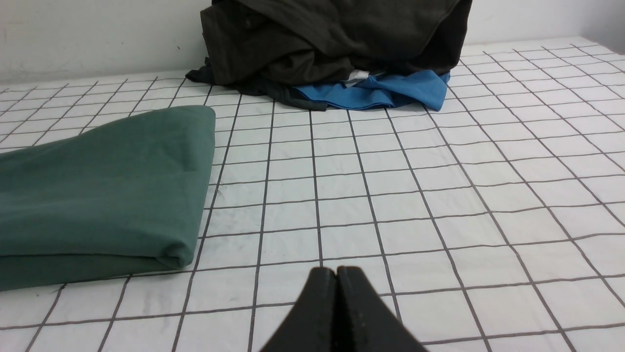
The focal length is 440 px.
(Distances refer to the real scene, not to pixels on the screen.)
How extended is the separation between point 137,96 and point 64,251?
365 millimetres

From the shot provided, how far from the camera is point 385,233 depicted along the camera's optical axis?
35.8 cm

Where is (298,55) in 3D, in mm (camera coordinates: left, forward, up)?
(18, 563, 160)

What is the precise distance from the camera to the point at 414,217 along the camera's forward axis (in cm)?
37.5

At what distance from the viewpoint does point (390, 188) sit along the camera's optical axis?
1.349ft

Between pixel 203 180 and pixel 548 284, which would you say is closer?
pixel 548 284

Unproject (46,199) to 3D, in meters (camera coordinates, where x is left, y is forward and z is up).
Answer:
(0.226, 0.377, -0.015)

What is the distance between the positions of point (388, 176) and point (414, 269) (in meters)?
0.13

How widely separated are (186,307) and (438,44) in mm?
446

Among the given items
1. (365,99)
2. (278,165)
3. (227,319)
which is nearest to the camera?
(227,319)

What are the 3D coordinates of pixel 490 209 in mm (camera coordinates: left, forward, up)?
(-152, 380, -24)

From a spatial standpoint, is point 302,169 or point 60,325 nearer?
point 60,325

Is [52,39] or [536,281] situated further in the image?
[52,39]

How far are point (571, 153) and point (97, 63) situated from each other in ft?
2.19

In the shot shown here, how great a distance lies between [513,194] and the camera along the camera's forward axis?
398mm

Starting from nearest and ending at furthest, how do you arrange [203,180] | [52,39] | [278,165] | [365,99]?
[203,180]
[278,165]
[365,99]
[52,39]

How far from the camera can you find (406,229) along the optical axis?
36.2 cm

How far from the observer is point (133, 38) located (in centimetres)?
67.8

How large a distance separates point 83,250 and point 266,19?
0.37 metres

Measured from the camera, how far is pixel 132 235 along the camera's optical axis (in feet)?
1.02

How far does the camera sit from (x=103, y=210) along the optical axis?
335 millimetres

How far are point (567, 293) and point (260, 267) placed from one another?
21.3 cm

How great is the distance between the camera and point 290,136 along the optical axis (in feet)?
1.66
